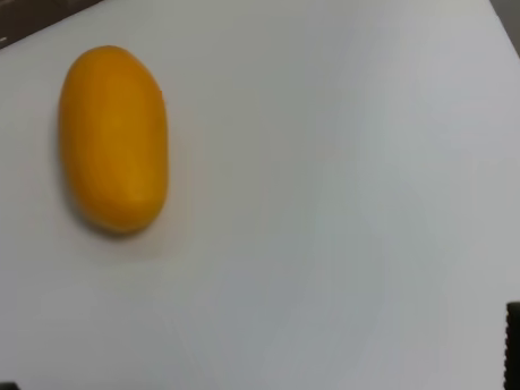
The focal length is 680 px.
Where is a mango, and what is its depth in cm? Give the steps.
Pixel: (113, 118)
Edge pixels: (59, 140), (167, 140)
Size in pixels = 167 − 59 = 108 px
Real size ≈ 5.9 cm
Distance from the camera = focal length × real size / size in pixels = 680 × 5.9 / 108 = 37.1 cm
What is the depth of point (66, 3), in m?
0.470
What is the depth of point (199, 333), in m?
0.351
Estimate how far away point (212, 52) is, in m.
0.467
